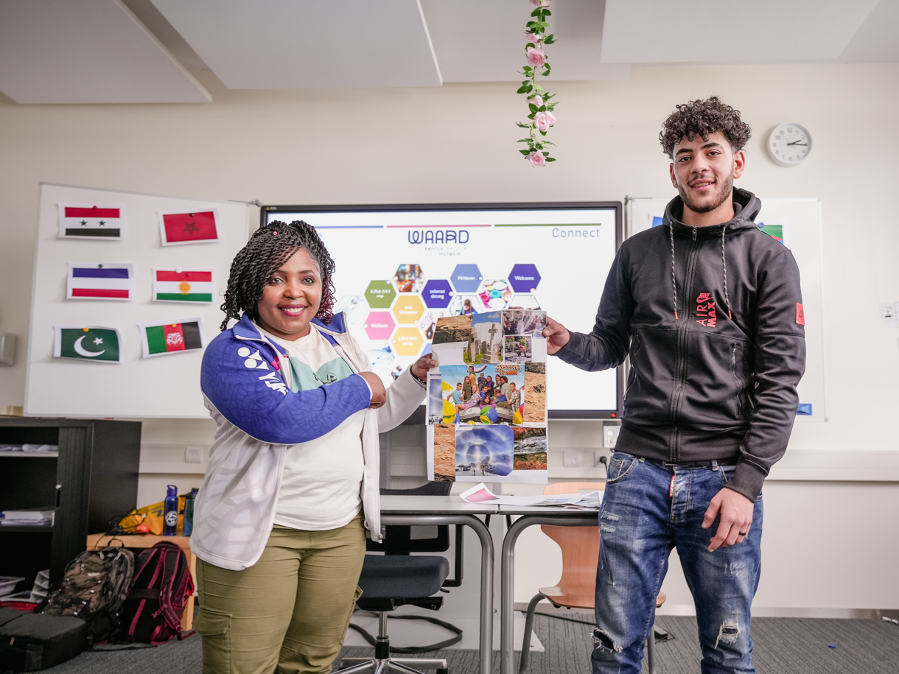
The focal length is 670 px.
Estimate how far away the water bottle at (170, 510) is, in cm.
332.8
